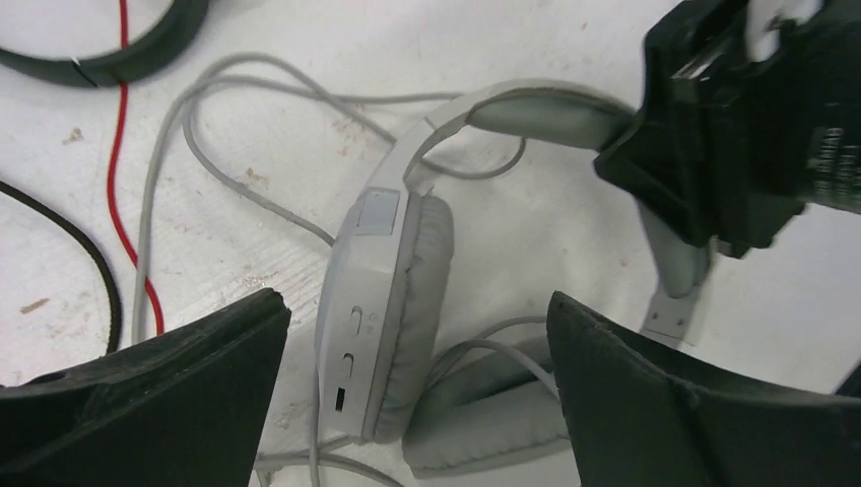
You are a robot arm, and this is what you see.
Q: A gripper sweeps horizontally across the image from the left edge to the right edge. Which does it pass first, the grey headphones at (387, 273) or the black headphones at (109, 70)?
A: the black headphones
Q: Horizontally in the camera view, the space between the grey headphones at (387, 273) and the black headphones at (109, 70) lies on which side of the black headphones at (109, 70), right or left?
A: right
